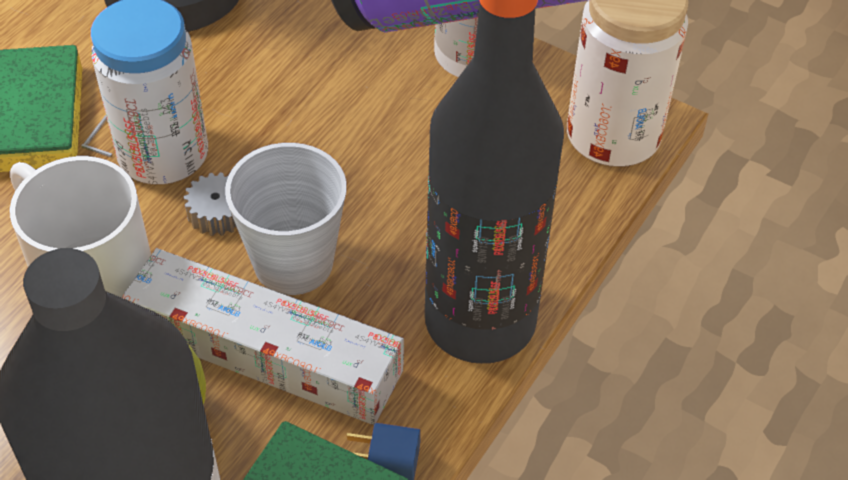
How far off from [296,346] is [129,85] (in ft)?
0.684

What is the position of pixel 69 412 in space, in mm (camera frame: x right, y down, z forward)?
(-148, 72, 558)

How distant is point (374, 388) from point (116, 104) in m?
0.268

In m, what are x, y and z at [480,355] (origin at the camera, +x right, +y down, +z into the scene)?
(0.037, 0.075, 0.873)

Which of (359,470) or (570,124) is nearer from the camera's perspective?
(359,470)

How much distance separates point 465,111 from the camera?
0.724 meters

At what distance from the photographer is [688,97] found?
2.318m

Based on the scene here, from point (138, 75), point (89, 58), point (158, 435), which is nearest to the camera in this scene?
point (158, 435)

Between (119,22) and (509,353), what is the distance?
1.111ft

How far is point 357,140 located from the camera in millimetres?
1001

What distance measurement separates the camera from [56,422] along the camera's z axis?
561 millimetres

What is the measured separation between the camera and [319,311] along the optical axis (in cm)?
85.7

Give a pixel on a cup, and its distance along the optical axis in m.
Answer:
[288, 204], 0.923 m

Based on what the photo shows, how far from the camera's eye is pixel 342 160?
0.988 m

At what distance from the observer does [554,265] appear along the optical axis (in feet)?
3.057

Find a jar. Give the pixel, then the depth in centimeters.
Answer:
[149,90], 88.9 centimeters

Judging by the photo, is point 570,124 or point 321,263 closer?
point 321,263

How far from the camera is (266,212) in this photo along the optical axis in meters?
0.919

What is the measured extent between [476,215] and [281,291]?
0.201 m
